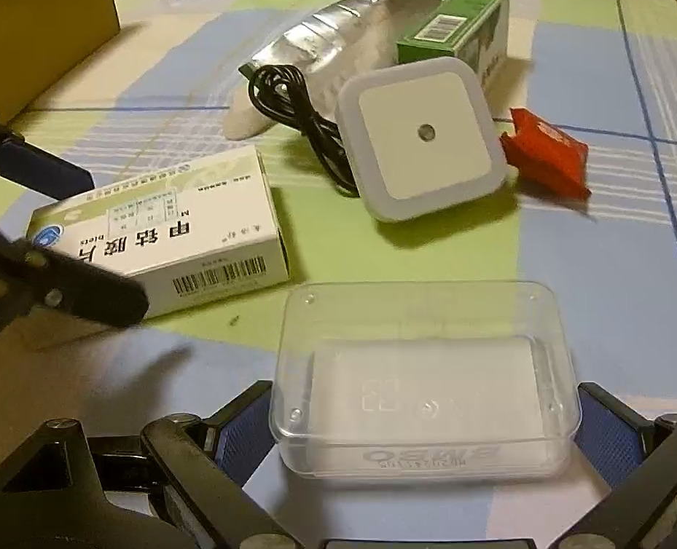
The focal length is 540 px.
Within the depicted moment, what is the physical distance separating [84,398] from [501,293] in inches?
6.34

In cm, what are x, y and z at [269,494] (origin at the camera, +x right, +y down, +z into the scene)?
(-2.4, 7.0, 16.3)

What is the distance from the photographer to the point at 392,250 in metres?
0.233

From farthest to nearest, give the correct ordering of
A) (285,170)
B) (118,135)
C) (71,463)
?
1. (118,135)
2. (285,170)
3. (71,463)

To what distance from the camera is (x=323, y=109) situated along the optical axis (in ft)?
0.905

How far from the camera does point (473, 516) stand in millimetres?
149

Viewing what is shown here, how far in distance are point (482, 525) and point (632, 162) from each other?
21.0 centimetres

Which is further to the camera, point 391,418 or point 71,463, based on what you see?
point 391,418

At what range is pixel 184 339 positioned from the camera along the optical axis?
21.2cm

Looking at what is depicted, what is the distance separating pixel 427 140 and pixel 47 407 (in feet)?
0.637

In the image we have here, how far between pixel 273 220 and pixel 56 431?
142mm

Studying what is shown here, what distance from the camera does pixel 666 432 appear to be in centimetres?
8.6

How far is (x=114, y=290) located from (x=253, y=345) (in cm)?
5.8

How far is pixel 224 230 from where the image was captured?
214mm

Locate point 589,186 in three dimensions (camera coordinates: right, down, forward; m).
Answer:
(0.124, -0.044, 0.248)

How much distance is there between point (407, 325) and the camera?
14.8cm

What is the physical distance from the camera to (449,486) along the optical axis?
0.516ft

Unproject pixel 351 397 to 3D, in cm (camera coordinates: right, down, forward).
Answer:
(0.3, 3.2, 13.8)

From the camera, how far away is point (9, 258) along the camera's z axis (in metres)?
0.137

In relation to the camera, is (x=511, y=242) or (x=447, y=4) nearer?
(x=511, y=242)

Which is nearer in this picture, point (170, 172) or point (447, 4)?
point (170, 172)

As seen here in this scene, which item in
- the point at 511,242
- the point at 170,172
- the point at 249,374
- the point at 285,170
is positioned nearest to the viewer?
the point at 249,374

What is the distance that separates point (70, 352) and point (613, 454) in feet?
0.678
